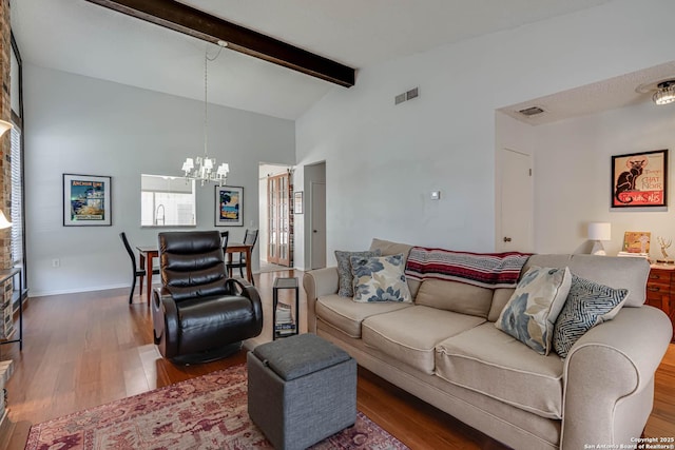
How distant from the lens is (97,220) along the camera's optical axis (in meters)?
5.04

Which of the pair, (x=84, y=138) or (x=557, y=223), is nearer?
(x=557, y=223)

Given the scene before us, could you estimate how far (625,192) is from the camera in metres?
3.43

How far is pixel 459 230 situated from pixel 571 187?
1420mm

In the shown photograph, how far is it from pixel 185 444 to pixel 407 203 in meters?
3.50

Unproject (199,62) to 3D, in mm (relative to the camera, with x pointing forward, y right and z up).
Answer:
(4793, -2043, 2411)

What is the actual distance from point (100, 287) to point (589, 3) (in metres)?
6.91

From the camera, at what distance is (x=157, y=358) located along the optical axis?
8.75 ft

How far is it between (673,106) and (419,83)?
8.27ft

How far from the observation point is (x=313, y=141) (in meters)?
6.39

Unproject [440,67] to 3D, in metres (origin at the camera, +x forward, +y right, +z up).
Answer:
(3.91, 1.24, 1.90)

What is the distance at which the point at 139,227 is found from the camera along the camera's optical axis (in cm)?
537

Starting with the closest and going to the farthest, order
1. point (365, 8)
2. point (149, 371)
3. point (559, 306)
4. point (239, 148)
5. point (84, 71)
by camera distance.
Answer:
1. point (559, 306)
2. point (149, 371)
3. point (365, 8)
4. point (84, 71)
5. point (239, 148)

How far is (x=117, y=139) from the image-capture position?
5.14 metres

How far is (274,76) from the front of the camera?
529 cm

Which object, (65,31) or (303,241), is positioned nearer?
(65,31)

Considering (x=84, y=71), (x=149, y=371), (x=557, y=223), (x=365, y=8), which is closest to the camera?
(x=149, y=371)

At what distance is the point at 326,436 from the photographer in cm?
163

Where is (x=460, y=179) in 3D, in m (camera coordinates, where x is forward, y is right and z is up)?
(3.75, 1.43, 0.53)

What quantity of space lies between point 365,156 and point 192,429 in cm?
414

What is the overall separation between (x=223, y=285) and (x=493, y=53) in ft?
12.0

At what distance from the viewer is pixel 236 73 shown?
512cm

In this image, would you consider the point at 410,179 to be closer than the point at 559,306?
No
